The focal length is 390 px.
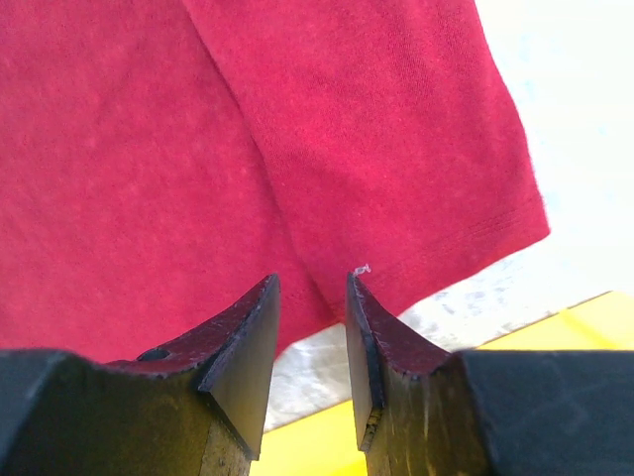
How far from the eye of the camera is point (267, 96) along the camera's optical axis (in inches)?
6.02

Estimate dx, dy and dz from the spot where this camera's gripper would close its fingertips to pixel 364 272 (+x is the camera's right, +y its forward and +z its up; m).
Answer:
(0.024, 0.042, 0.001)

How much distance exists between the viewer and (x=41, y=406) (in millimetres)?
33

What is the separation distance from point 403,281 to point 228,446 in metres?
0.136

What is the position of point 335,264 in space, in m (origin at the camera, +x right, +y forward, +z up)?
(0.005, 0.188, -0.014)

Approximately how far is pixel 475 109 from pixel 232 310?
0.139 meters

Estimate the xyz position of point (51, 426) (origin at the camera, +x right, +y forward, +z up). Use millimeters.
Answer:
(-24, 34, -17)

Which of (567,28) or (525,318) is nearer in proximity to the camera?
(567,28)

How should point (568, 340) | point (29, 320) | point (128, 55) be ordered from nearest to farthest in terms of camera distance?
point (128, 55) < point (29, 320) < point (568, 340)

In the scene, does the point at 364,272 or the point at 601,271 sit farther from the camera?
the point at 601,271

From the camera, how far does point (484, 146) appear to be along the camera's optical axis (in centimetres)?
18.2

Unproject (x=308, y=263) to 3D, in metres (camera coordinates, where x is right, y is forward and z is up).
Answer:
(-0.008, 0.188, -0.013)

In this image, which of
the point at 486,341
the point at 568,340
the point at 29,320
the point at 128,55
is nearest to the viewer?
the point at 128,55

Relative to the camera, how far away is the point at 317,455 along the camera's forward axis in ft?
0.636

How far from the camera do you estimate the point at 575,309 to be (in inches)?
9.15

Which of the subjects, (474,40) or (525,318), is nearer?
(474,40)

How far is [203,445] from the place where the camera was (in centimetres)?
6.6

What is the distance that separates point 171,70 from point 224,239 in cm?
7.4

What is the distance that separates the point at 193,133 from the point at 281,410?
15.6 cm

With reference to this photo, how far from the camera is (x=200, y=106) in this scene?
0.530 feet

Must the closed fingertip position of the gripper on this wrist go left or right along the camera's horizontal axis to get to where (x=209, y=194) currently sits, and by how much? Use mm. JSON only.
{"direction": "left", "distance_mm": 46}

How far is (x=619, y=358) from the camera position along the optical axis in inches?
1.31

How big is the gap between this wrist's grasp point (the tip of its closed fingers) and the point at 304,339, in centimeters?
7.0

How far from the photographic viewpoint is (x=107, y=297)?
17.9 centimetres

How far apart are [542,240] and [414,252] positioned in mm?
82

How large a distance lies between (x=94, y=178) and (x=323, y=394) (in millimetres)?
161

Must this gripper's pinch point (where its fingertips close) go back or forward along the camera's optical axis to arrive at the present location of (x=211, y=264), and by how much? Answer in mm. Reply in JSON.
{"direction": "forward", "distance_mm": 35}
